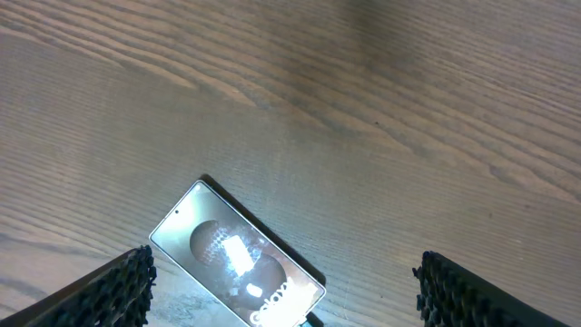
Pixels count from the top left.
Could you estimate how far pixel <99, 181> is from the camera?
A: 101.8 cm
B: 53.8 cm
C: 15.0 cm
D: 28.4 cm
D
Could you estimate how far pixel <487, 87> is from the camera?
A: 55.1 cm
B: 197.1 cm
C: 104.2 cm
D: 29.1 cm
D
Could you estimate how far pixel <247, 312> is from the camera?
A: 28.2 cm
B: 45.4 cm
A
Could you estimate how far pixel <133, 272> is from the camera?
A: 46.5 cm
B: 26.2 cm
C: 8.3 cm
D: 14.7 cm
C
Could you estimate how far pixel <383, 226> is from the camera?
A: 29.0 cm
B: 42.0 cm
A
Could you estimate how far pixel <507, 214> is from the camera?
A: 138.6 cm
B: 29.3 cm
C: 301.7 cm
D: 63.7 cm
B
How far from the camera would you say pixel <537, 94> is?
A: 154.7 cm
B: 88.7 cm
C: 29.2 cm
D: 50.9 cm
C
